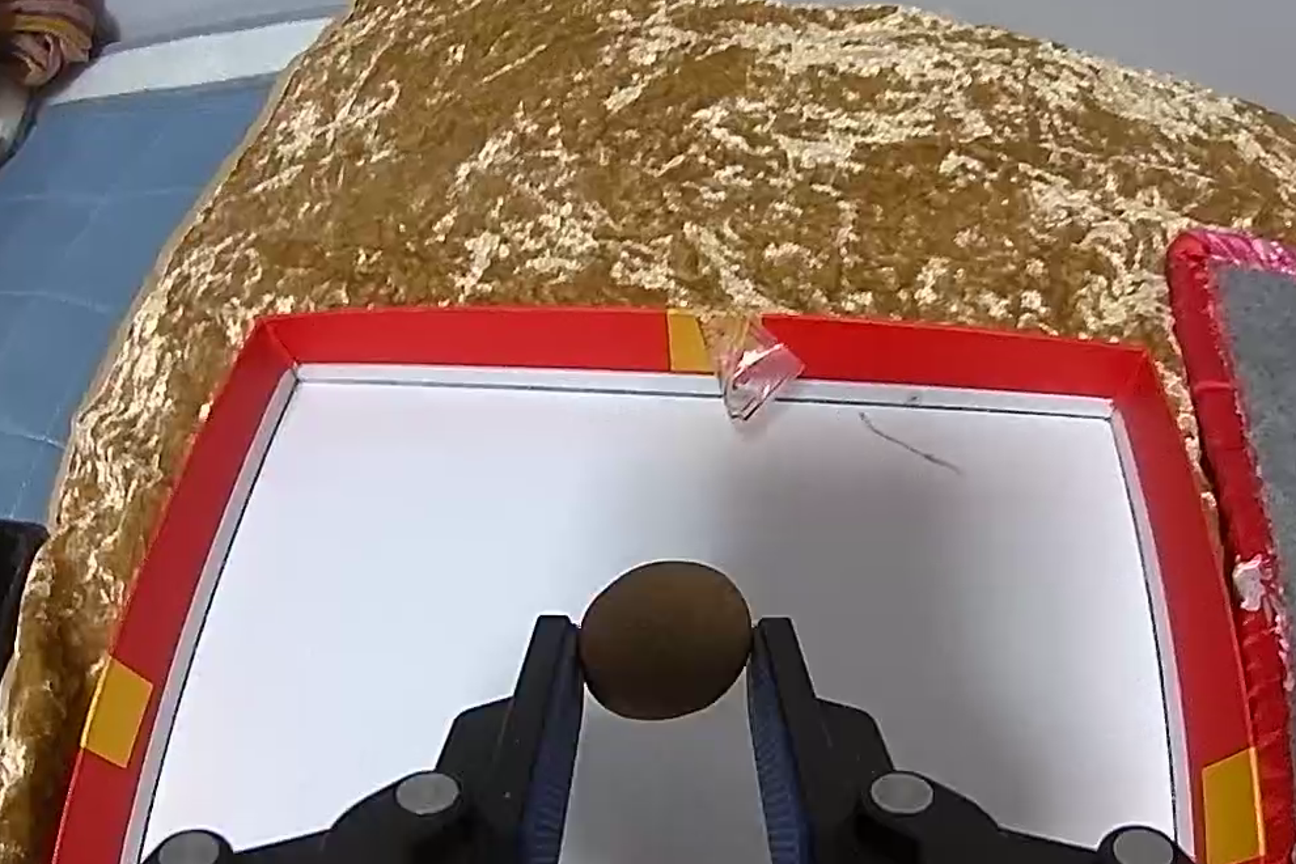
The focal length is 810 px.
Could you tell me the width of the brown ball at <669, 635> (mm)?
25 millimeters
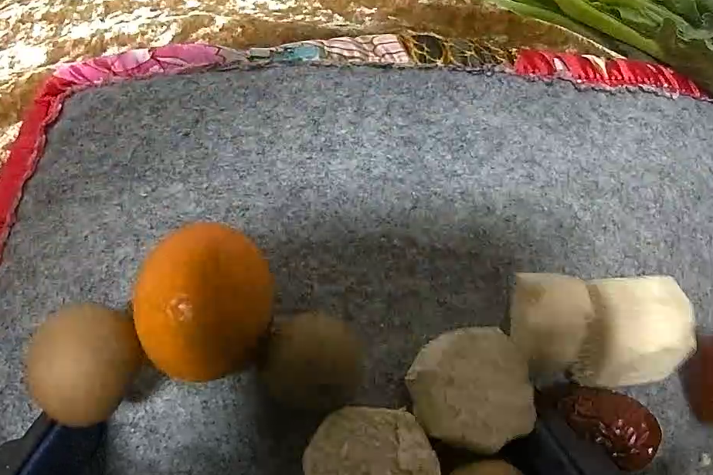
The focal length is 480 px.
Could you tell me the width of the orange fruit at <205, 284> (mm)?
26 millimeters
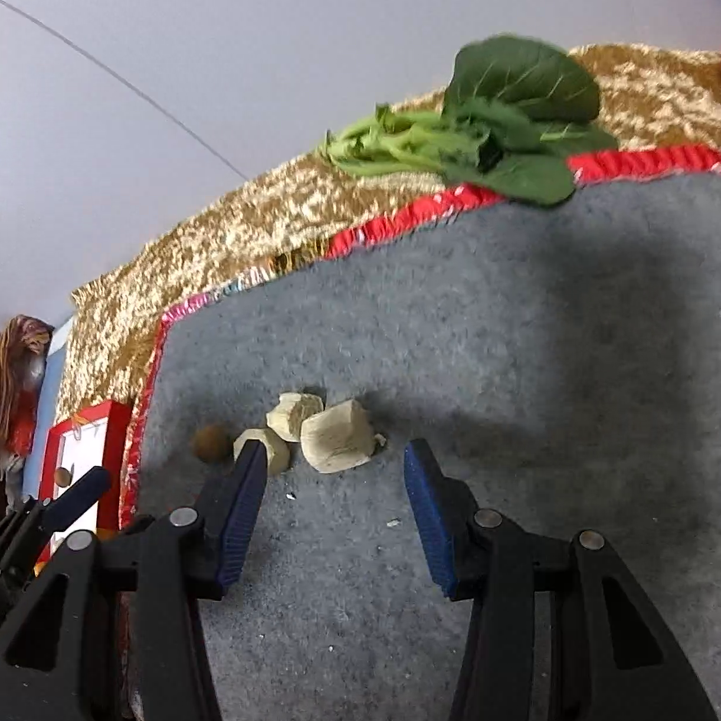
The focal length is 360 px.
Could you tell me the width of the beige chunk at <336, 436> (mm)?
30 millimeters
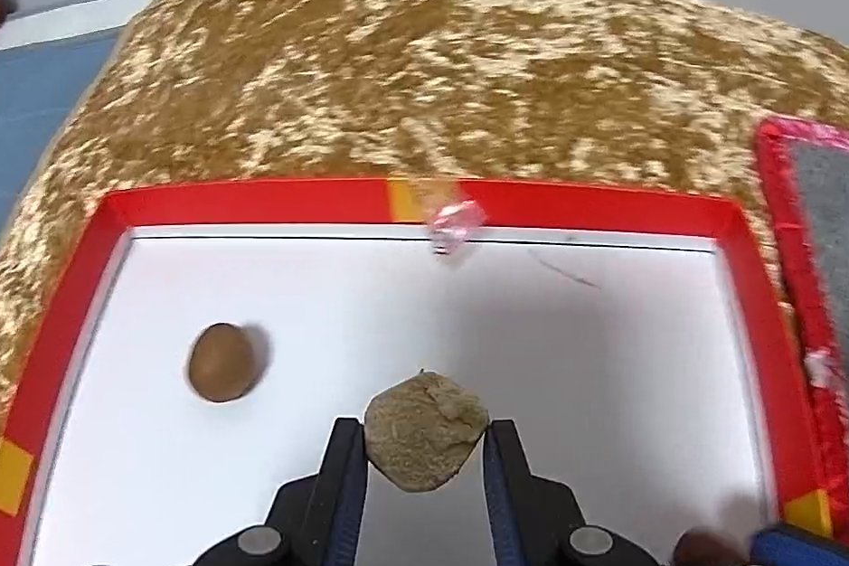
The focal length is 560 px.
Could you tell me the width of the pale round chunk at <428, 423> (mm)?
24 millimeters
